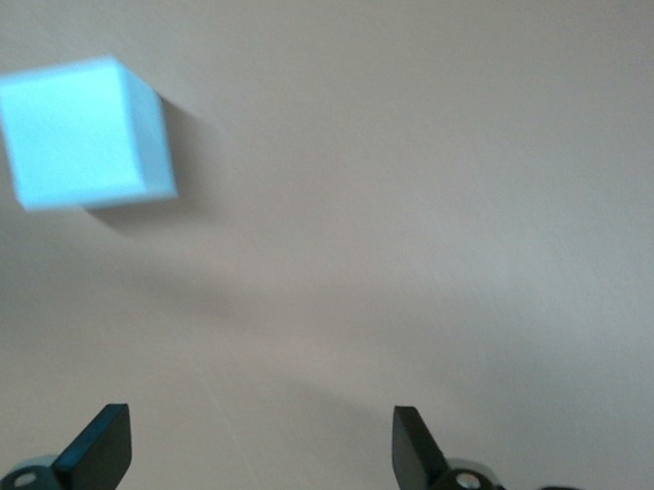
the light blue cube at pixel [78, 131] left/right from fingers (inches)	3.4 left
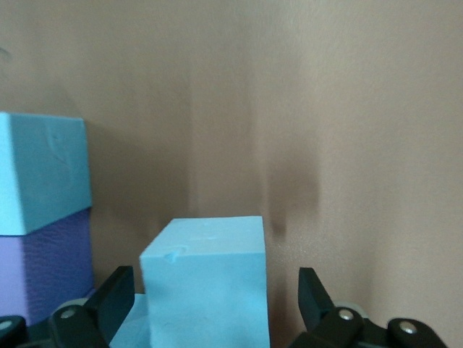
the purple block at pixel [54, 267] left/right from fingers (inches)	3.6 left
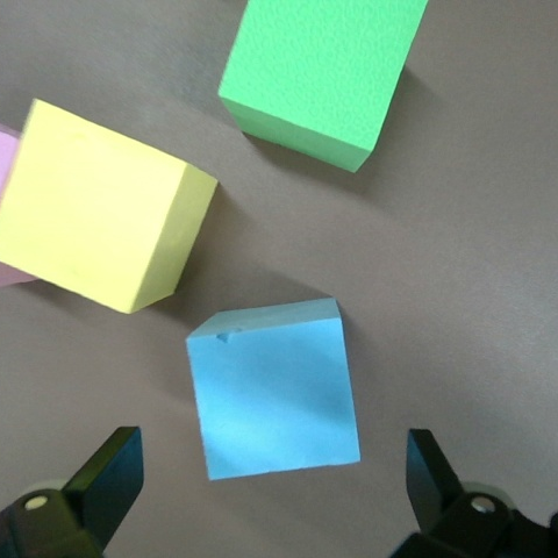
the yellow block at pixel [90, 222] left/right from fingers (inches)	2.7 left
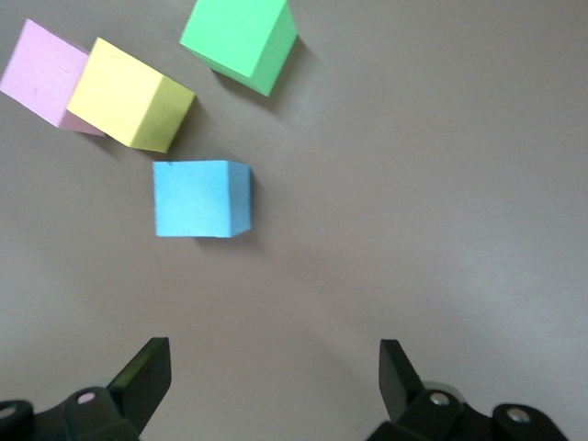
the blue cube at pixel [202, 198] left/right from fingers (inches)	2.5 left
